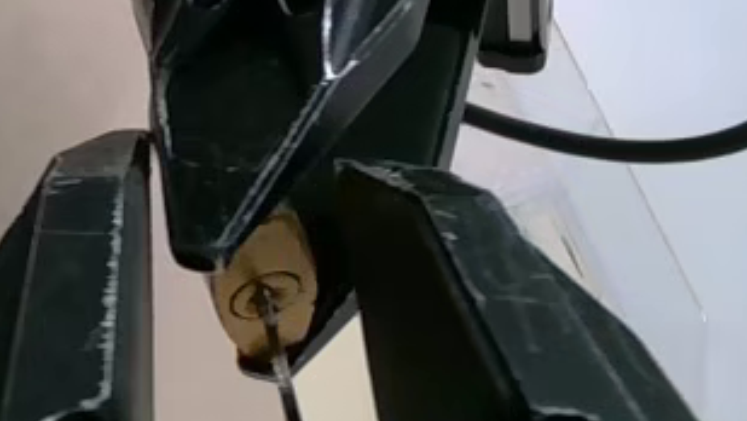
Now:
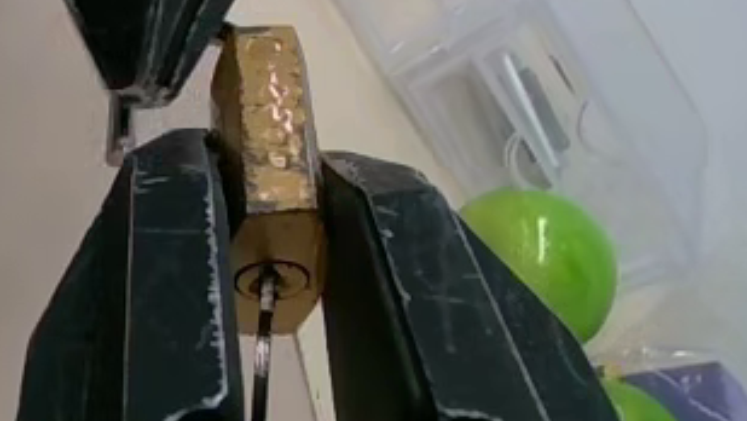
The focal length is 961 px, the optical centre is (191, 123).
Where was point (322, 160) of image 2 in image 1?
on the gripper
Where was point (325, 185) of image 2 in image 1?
on the gripper
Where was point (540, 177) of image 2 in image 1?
hidden
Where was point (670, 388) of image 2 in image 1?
out of view
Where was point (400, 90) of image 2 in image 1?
hidden
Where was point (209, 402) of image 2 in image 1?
on the gripper
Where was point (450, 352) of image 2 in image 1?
on the gripper
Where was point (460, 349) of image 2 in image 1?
on the gripper
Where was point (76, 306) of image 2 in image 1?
on the gripper
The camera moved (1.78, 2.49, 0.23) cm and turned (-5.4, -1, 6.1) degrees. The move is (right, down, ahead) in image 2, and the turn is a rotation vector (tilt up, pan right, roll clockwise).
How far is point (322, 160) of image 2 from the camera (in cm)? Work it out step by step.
Match in image 1: it moves with the camera, so can't triangulate
Estimated depth ≈ 9.7 cm
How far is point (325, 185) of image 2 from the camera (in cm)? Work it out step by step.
Match in image 1: it moves with the camera, so can't triangulate
Estimated depth ≈ 9.5 cm
